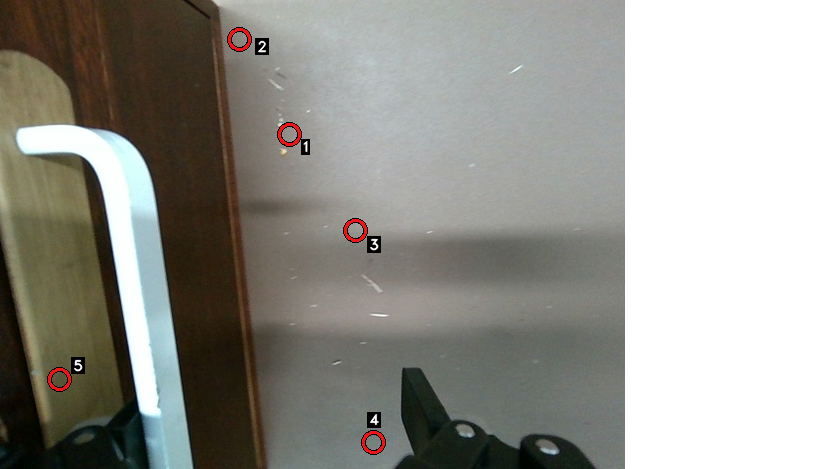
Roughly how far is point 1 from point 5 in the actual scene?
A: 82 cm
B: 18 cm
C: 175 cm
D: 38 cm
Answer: B
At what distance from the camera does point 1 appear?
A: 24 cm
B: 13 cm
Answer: A
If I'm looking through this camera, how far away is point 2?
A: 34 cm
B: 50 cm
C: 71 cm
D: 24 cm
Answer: D
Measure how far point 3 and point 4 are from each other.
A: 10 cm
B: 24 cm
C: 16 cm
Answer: C
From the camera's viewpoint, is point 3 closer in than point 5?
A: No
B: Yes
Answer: A
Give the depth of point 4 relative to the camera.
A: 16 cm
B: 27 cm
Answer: B
